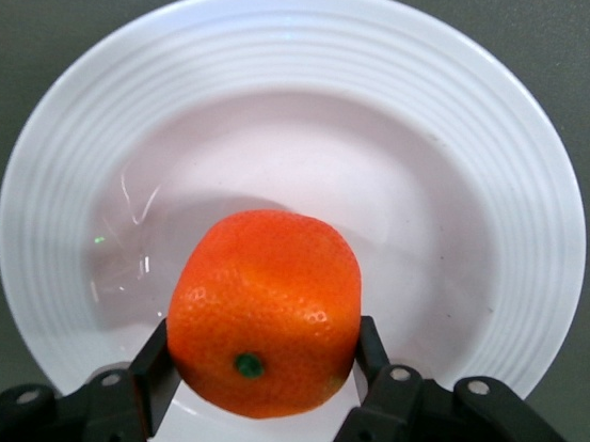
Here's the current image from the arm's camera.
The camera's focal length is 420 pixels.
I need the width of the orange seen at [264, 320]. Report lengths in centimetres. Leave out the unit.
6.0
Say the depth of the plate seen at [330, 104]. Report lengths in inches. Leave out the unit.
5.8
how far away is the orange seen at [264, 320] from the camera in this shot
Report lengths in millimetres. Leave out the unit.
118
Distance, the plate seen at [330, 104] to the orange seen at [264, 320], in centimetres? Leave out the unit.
7.7
